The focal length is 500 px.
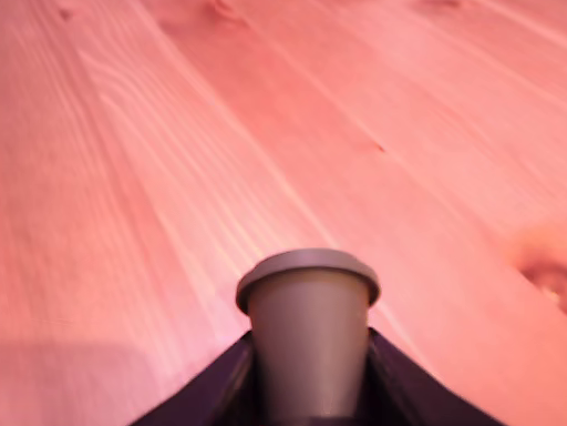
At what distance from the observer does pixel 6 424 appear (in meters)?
0.12

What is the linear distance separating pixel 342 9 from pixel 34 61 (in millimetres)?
174

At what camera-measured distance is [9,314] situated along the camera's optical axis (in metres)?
0.14

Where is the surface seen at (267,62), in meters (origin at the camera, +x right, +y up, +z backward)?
(-0.008, 0.076, -0.257)

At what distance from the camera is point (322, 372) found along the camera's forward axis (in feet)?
0.34

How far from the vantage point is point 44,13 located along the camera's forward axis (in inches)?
11.79

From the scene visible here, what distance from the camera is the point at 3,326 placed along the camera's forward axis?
142 mm

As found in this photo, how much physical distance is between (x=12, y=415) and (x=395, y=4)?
11.47 inches

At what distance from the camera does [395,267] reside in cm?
15.7

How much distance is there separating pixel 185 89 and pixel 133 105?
1.02 inches

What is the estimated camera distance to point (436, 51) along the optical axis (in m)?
0.27

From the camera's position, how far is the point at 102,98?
9.09 inches

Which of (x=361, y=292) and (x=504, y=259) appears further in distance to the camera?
(x=504, y=259)

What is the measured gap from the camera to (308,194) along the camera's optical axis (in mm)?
183

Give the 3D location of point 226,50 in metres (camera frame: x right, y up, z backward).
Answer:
(-0.030, 0.085, -0.267)

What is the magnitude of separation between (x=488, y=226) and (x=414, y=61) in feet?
0.39

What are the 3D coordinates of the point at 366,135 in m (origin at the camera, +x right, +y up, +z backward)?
(0.034, 0.032, -0.210)

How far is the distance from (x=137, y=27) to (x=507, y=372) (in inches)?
10.08

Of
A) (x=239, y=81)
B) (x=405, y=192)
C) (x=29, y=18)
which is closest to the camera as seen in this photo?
(x=405, y=192)

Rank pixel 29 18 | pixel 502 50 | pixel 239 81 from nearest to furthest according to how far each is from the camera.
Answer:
pixel 239 81 < pixel 502 50 < pixel 29 18

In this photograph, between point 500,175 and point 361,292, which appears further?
point 500,175

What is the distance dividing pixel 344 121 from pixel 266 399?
0.14 metres

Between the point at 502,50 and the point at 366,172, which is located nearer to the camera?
the point at 366,172
